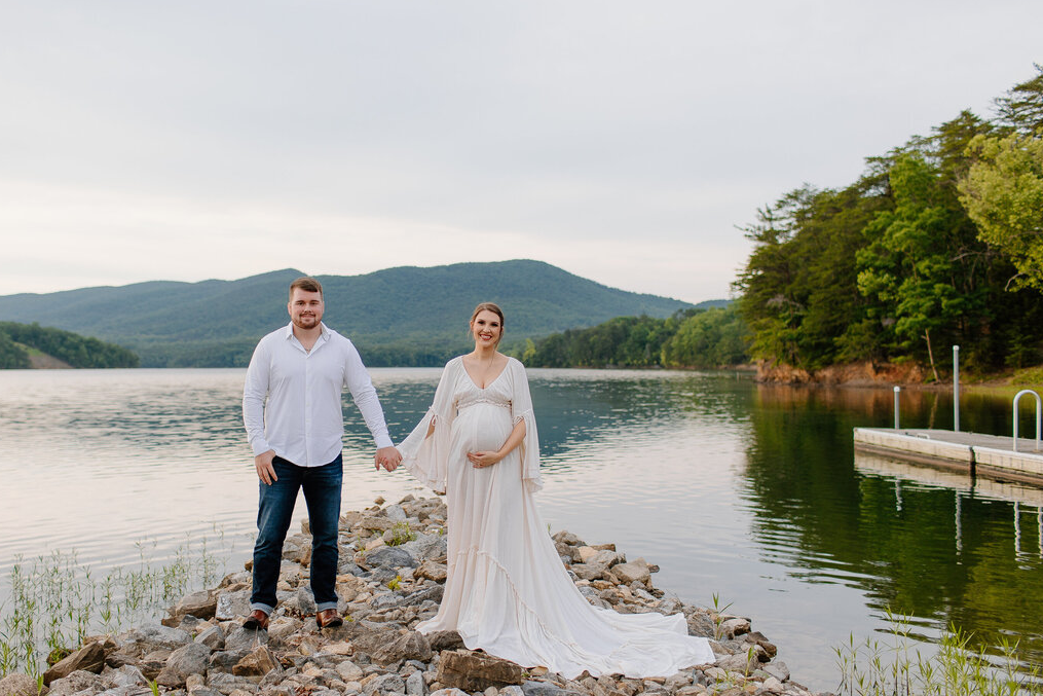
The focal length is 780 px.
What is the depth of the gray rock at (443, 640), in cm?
593.0
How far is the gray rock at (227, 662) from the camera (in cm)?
577.3
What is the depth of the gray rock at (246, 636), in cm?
618.2
